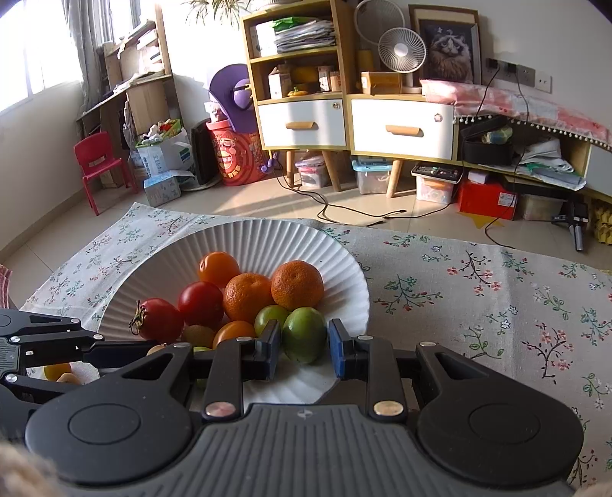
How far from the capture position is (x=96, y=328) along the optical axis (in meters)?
0.230

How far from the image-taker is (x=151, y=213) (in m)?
0.441

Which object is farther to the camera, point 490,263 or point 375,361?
point 490,263

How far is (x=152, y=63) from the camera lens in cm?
133.6

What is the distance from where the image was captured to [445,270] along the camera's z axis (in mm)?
234

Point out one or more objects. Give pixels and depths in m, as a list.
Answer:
- small desk fan (402, 50): 0.758 m
- white-drawered wooden cabinet (402, 122): 0.827 m

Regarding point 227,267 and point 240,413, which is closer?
point 240,413

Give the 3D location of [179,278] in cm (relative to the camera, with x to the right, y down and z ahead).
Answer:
(-11.2, 1.7, 24.1)

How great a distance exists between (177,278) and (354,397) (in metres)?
0.180

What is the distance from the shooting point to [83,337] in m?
0.131

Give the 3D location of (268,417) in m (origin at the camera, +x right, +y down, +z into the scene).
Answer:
(-0.007, 0.034, 0.054)

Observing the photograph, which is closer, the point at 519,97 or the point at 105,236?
the point at 105,236

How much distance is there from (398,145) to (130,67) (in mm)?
2060

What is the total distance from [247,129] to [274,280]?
115.2cm

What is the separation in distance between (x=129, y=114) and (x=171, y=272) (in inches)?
64.40

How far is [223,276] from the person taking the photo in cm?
21.8

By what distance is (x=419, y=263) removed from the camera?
247 millimetres

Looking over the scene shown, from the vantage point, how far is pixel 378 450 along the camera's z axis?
0.043 meters
